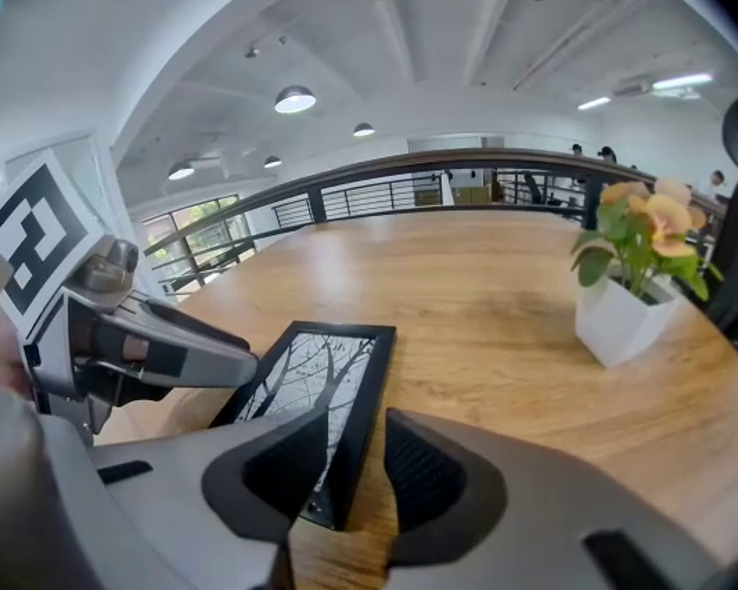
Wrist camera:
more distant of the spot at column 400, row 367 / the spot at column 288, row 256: The spot at column 288, row 256.
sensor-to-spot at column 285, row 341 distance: 188 millimetres.
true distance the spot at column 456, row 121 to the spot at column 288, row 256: 5984 millimetres.
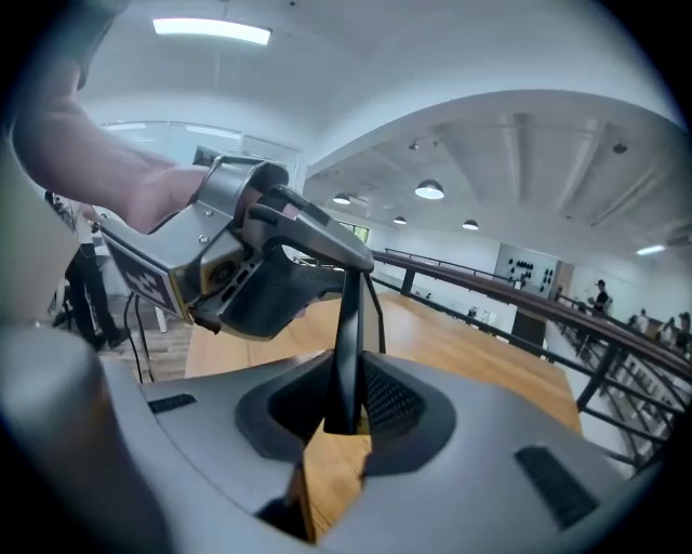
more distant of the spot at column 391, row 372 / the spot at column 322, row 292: The spot at column 322, row 292.
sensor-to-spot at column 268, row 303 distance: 121 millimetres.
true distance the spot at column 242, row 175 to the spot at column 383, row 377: 145 millimetres.
